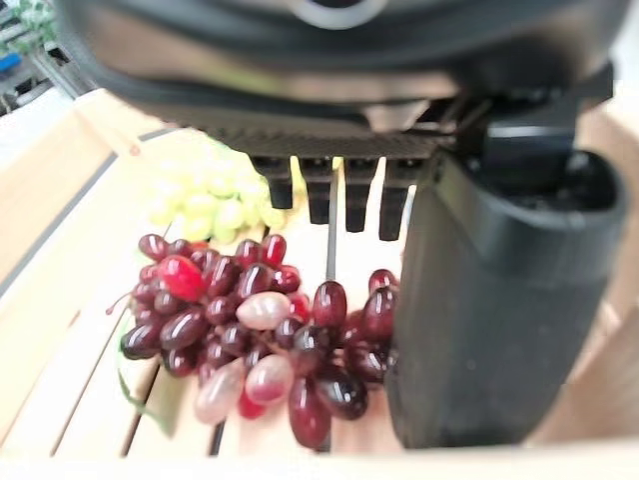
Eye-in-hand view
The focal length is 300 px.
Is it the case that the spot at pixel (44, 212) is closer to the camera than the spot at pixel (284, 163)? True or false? False.
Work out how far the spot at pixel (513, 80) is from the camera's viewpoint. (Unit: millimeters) 46 mm.
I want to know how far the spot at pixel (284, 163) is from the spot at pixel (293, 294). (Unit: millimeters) 129 mm.
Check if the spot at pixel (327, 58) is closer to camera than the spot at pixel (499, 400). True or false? True.
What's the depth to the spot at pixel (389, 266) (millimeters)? 226 mm.
